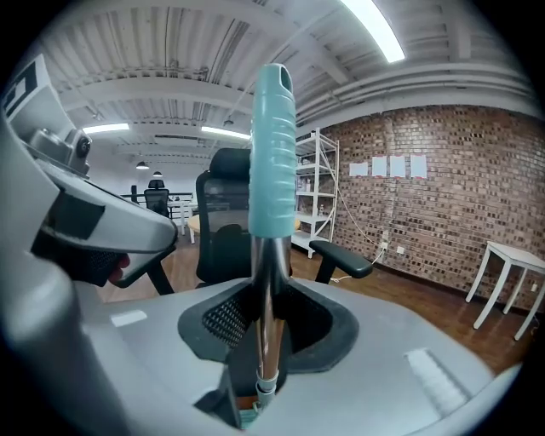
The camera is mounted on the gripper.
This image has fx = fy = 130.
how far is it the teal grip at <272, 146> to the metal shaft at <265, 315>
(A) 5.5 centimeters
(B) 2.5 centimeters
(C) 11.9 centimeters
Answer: (C) 11.9 centimeters
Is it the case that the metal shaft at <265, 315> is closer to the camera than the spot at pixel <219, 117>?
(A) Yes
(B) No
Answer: (A) Yes
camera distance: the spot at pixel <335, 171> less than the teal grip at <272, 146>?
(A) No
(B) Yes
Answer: (A) No
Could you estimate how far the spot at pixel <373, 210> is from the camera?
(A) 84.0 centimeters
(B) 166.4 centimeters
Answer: (B) 166.4 centimeters
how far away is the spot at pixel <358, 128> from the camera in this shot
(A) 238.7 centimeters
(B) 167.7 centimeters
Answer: (B) 167.7 centimeters
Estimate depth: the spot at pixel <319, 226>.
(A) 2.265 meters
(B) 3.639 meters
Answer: (A) 2.265 meters
